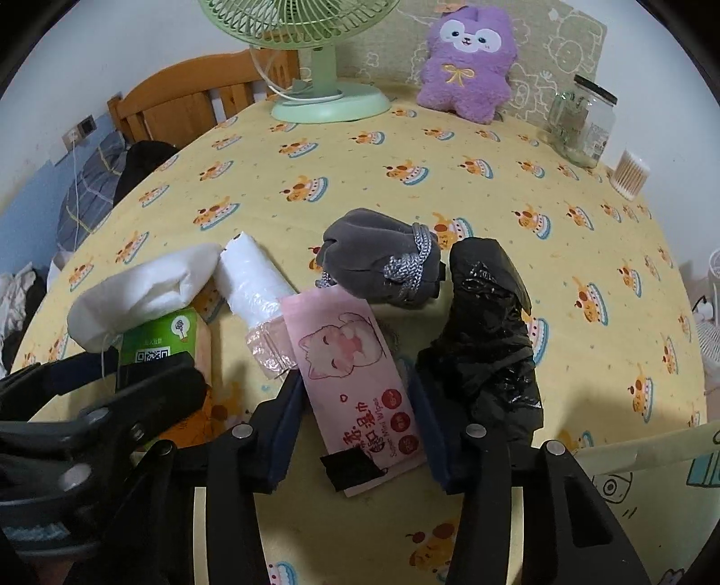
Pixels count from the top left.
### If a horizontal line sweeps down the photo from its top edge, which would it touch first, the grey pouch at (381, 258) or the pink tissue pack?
the grey pouch

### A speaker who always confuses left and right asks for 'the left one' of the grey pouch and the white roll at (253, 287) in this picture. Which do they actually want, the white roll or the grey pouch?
the grey pouch

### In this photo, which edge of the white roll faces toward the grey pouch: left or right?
right

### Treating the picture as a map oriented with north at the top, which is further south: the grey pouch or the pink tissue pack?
the pink tissue pack

